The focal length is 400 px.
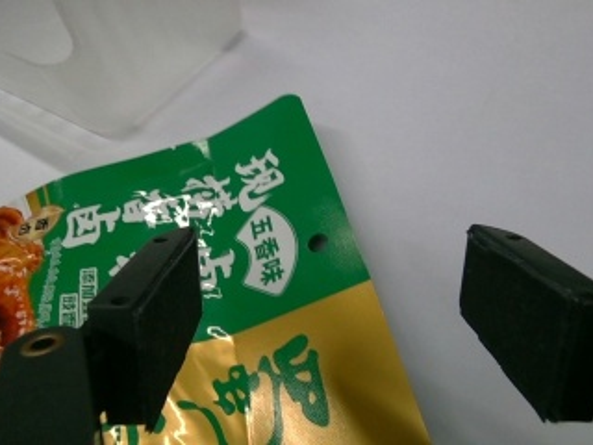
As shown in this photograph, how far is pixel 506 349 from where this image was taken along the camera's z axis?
8.2 centimetres

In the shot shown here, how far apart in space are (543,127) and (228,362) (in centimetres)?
17.2

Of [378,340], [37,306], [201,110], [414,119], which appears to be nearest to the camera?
[378,340]

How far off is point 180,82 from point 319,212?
143 mm

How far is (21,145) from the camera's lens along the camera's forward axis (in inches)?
9.77

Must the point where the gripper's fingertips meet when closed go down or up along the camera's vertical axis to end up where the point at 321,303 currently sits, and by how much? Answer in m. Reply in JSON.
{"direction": "down", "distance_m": 0.021}

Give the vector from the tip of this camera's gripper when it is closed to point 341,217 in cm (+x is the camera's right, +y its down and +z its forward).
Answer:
(0.9, -0.8, 4.0)

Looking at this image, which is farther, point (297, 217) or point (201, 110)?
point (201, 110)

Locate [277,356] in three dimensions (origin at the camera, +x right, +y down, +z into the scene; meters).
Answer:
(-0.006, 0.044, 0.133)

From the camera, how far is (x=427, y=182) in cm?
17.7

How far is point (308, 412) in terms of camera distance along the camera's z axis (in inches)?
4.80

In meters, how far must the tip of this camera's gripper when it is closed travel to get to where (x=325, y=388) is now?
0.05

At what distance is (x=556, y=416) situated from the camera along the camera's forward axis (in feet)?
0.23

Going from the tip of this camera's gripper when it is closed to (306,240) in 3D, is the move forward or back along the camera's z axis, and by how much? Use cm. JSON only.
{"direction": "forward", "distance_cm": 4.0}

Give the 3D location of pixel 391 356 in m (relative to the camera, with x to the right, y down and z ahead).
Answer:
(0.029, 0.041, 0.122)

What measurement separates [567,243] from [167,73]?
0.706 ft

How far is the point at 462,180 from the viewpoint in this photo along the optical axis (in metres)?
0.17

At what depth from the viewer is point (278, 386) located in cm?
12.8

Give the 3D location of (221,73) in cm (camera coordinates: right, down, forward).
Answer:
(-4.7, -9.4, 25.2)

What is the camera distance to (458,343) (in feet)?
0.45

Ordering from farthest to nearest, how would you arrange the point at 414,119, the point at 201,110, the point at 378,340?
1. the point at 201,110
2. the point at 414,119
3. the point at 378,340

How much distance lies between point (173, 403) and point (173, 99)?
0.18 metres

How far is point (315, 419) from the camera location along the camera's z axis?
0.12 m

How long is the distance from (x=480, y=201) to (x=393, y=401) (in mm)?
93

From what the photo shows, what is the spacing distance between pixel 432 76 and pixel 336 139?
68 mm

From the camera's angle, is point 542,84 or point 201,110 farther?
point 201,110

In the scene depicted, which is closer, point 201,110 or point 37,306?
point 37,306
